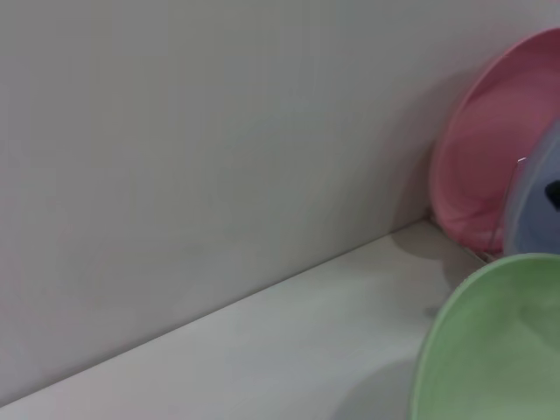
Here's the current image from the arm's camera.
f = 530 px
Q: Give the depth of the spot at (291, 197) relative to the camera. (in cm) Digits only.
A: 43.8
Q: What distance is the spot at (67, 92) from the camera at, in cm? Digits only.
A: 30.3
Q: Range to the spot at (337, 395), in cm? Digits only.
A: 40.0
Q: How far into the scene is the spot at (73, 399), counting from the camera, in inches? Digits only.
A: 16.6
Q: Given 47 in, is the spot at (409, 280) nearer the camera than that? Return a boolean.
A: True
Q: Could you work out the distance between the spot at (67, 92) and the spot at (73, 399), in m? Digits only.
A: 0.249
